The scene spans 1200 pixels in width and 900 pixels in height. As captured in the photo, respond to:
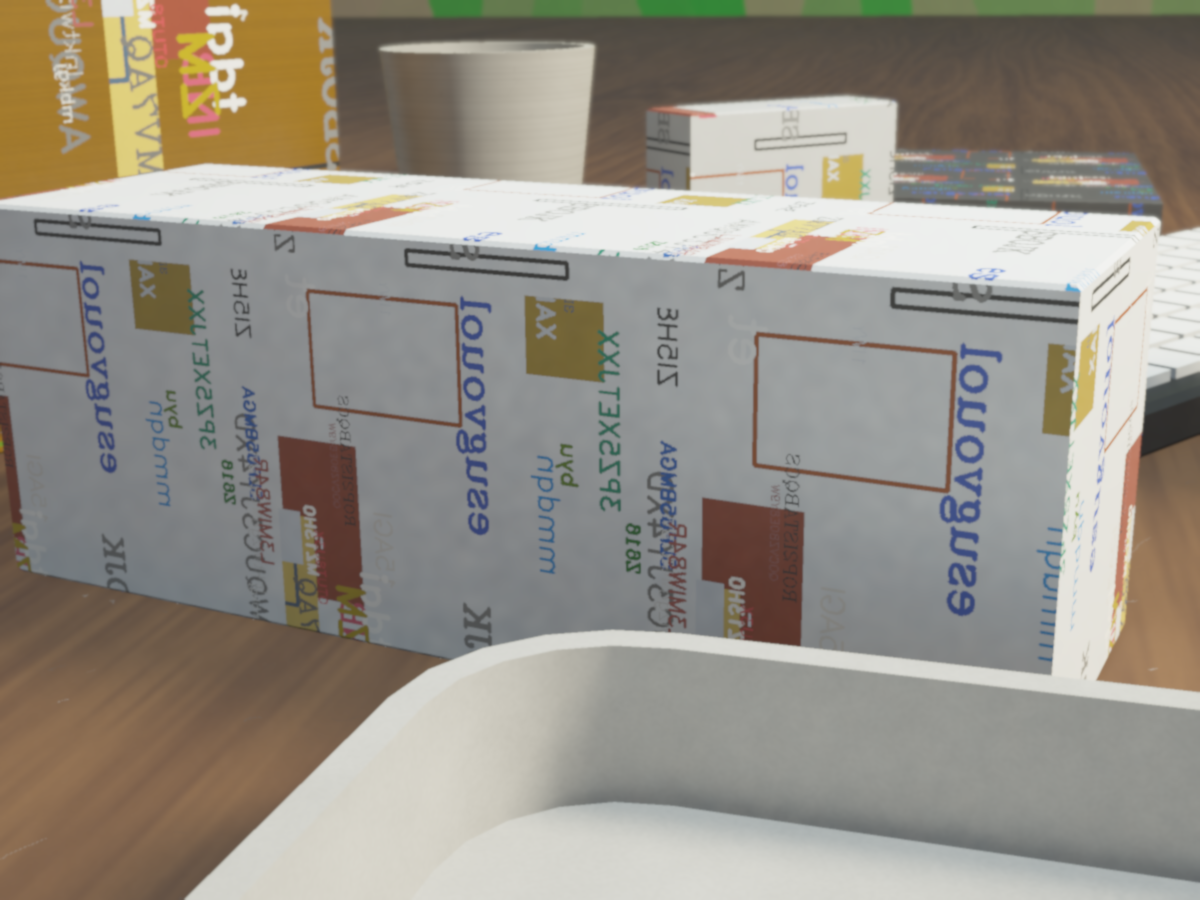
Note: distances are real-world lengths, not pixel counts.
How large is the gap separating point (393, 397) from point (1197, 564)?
0.170 metres

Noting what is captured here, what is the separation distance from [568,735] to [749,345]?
0.212 feet

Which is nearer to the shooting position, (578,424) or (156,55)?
(578,424)

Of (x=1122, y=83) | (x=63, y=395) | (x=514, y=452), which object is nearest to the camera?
(x=514, y=452)

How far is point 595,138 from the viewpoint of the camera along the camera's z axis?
115.6 centimetres

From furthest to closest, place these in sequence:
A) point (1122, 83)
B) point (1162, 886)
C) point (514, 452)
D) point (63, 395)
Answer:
point (1122, 83), point (63, 395), point (514, 452), point (1162, 886)

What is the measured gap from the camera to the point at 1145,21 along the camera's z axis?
3.175 meters

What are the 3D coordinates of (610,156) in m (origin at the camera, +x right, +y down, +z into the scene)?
(0.007, -0.190, 1.047)

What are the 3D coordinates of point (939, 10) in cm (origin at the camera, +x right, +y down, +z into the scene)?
(77.0, -99.7, 367.8)

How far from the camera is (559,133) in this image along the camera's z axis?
1.630ft

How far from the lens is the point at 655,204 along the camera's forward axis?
301 millimetres

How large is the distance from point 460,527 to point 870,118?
1.110 ft

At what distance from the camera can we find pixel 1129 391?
272mm

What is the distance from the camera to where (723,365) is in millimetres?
250

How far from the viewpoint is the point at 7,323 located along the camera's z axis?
1.043ft

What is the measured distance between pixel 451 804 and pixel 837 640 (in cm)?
6.9

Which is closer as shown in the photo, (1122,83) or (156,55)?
(156,55)

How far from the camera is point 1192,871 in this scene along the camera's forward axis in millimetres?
212

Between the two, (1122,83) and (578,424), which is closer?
(578,424)

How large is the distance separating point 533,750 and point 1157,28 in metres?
2.914

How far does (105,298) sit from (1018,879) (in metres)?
0.193

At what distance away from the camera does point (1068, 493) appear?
0.232 meters

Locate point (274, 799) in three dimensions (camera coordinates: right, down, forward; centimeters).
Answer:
(-4.9, 5.2, 24.3)
